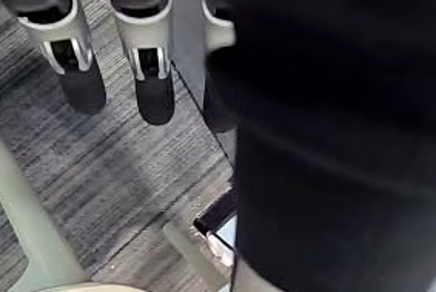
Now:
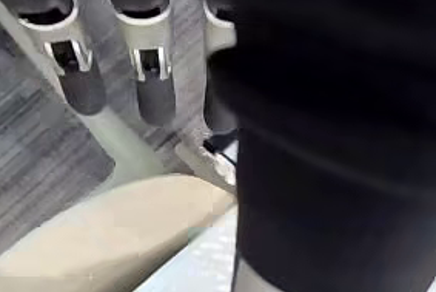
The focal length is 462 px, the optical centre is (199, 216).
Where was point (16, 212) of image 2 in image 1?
out of view
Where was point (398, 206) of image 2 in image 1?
on the gripper
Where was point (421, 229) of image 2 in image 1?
on the gripper
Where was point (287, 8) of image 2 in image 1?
on the gripper
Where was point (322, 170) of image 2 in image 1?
on the gripper
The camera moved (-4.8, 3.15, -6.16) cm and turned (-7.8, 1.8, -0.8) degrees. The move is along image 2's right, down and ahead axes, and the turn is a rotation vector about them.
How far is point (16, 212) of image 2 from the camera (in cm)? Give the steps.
In image 1: out of view, so can't triangulate
Depth ≈ 74.1 cm
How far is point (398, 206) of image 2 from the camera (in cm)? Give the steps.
In image 1: it moves with the camera, so can't triangulate
Depth ≈ 5.6 cm
